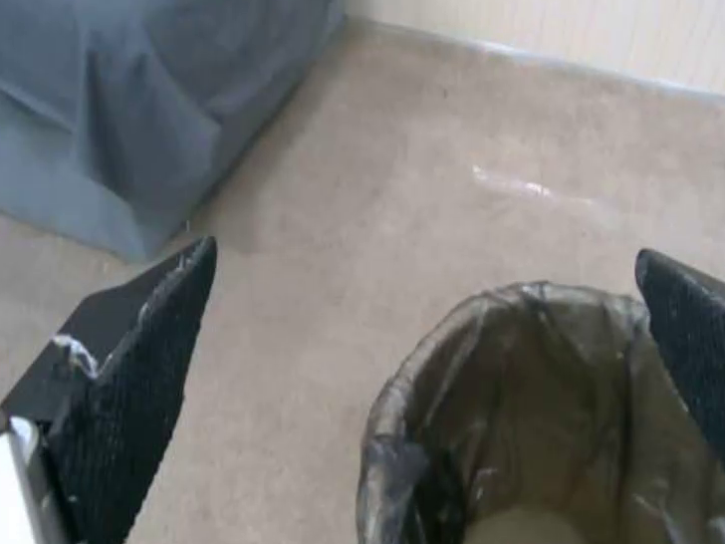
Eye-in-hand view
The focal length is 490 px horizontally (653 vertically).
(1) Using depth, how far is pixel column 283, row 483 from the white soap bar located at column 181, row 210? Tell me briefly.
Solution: I don't see a white soap bar.
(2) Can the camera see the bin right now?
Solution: Yes
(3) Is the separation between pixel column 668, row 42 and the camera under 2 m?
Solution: Yes
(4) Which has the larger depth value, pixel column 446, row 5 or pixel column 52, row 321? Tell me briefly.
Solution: I'd go with pixel column 446, row 5.
